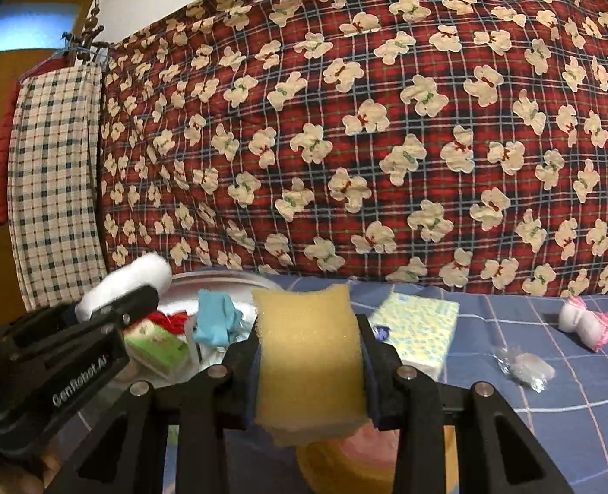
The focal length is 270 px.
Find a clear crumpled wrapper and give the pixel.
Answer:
(523, 368)

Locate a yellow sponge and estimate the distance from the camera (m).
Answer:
(309,357), 0.091 m

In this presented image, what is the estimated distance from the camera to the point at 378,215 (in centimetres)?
43.6

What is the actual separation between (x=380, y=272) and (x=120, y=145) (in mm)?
876

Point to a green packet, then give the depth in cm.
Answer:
(158,344), 24.2 cm

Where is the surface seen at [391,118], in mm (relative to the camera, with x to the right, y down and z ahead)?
(140, -207, 375)

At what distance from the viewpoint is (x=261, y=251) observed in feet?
1.852

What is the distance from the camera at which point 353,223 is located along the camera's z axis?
1.496ft

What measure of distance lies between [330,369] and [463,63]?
0.474 m

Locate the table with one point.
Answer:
(566, 409)

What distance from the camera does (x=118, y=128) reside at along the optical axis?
26.49 inches

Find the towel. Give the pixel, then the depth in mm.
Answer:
(134, 281), 150 mm

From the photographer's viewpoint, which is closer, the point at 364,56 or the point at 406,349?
the point at 406,349

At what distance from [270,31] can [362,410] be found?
62.0 centimetres

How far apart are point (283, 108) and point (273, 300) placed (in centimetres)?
42.6

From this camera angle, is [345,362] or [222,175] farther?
[222,175]

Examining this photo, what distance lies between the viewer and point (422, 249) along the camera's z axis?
428mm

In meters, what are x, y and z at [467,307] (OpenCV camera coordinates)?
(0.262, 0.096, 0.361)

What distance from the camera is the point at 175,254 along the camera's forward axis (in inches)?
27.64

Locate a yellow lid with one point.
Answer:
(350,482)

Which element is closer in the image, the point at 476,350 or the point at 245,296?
the point at 476,350

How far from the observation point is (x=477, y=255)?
39.6cm

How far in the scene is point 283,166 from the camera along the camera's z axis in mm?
467
